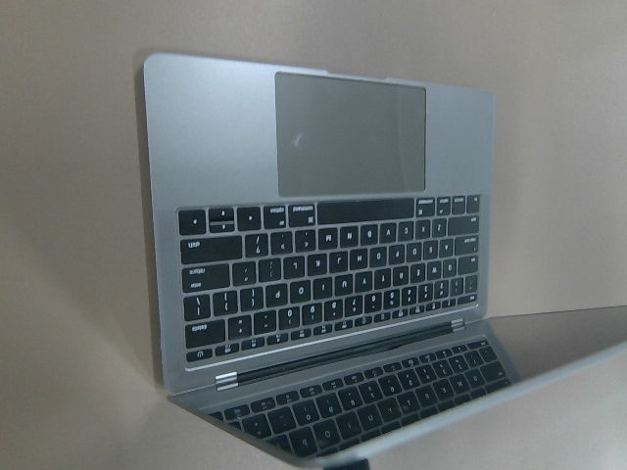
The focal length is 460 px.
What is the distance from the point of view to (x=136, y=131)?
27.8 centimetres

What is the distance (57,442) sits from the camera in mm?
275

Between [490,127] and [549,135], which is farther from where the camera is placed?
[549,135]

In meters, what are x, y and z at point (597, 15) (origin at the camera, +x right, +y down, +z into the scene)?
(0.310, -0.244, 0.495)

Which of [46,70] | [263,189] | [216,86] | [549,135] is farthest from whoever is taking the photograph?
[549,135]

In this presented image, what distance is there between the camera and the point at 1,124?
0.24 meters

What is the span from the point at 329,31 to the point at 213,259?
0.614 ft

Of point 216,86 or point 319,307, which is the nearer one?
point 216,86

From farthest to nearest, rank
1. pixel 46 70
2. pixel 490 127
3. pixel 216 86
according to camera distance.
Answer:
pixel 490 127 > pixel 216 86 > pixel 46 70

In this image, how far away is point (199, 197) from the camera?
11.52 inches

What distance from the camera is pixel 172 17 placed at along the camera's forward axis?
28.1cm

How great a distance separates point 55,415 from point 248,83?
239 millimetres

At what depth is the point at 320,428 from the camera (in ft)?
0.85

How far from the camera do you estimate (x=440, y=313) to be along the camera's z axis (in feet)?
1.35

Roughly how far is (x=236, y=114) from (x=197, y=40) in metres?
0.05

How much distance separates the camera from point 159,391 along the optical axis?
30.2 cm

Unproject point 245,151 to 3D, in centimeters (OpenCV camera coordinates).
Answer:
(-4.6, -5.8, 30.5)

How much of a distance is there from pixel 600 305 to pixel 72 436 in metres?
0.57

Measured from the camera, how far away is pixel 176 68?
0.28 meters

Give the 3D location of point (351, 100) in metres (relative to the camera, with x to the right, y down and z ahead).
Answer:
(0.028, -0.103, 0.341)

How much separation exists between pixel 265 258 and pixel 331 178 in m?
0.08

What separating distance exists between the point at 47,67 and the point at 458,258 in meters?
0.34

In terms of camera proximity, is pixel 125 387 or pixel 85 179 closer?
pixel 85 179
